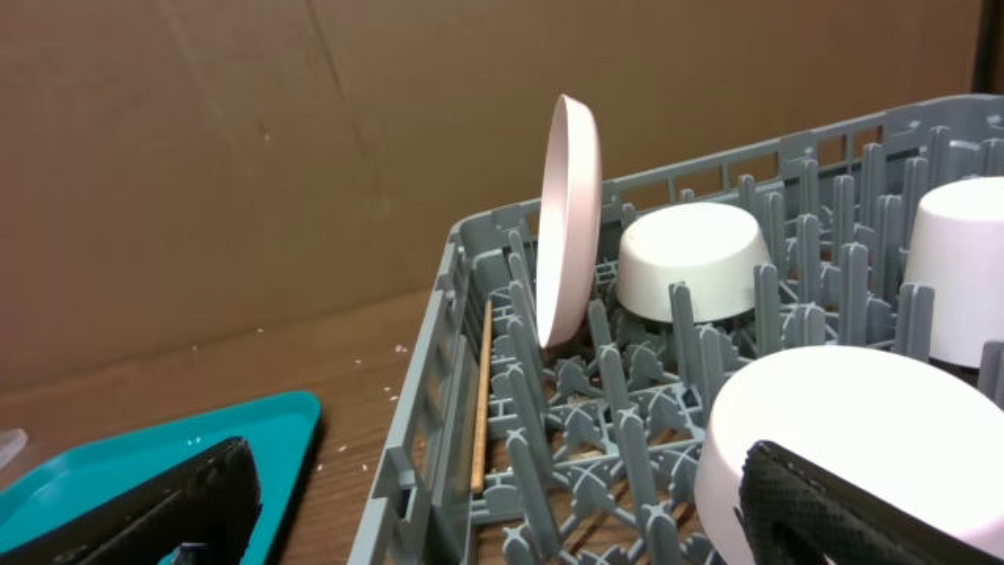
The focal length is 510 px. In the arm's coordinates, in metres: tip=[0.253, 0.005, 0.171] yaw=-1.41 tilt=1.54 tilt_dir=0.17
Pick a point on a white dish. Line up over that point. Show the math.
White dish: at (957, 244)
Where the gripper would land: below the picture
Error right in the picture ≈ 0.218 m
Error up in the picture ≈ 0.168 m
Picture right, in the arm's axes = (cos(yaw), sin(yaw)) = (cos(-1.41), sin(-1.41)) = (0.160, -0.987)
Picture up, in the arm's axes = (-sin(yaw), cos(yaw)) = (0.987, 0.160)
Move = error right * picture right + error up * picture up = 0.218 * (0.160, -0.987) + 0.168 * (0.987, 0.160) = (0.201, -0.188) m
Goal = tip + move = (0.253, 0.005) + (0.201, -0.188) = (0.454, -0.183) m
Length of the move = sqrt(0.201^2 + (-0.188)^2) = 0.275 m
Lined up before the move (within 0.02 m)? 0.275 >= 0.02, so no
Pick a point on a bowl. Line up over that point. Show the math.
Bowl: at (692, 244)
Where the gripper would land: below the picture
Error right in the picture ≈ 0.114 m
Error up in the picture ≈ 0.262 m
Picture right, in the arm's axes = (cos(yaw), sin(yaw)) = (cos(-1.41), sin(-1.41)) = (0.160, -0.987)
Picture up, in the arm's axes = (-sin(yaw), cos(yaw)) = (0.987, 0.160)
Move = error right * picture right + error up * picture up = 0.114 * (0.160, -0.987) + 0.262 * (0.987, 0.160) = (0.277, -0.071) m
Goal = tip + move = (0.253, 0.005) + (0.277, -0.071) = (0.530, -0.066) m
Length of the move = sqrt(0.277^2 + (-0.071)^2) = 0.286 m
Lined up before the move (within 0.02 m)? 0.286 >= 0.02, so no
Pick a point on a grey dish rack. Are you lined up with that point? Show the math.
Grey dish rack: at (849, 203)
Where the gripper would land: below the picture
Error right in the picture ≈ 0.264 m
Error up in the picture ≈ 0.333 m
Picture right, in the arm's axes = (cos(yaw), sin(yaw)) = (cos(-1.41), sin(-1.41)) = (0.160, -0.987)
Picture up, in the arm's axes = (-sin(yaw), cos(yaw)) = (0.987, 0.160)
Move = error right * picture right + error up * picture up = 0.264 * (0.160, -0.987) + 0.333 * (0.987, 0.160) = (0.371, -0.207) m
Goal = tip + move = (0.253, 0.005) + (0.371, -0.207) = (0.624, -0.202) m
Length of the move = sqrt(0.371^2 + (-0.207)^2) = 0.425 m
Lined up (within 0.02 m)? 0.425 >= 0.02, so no
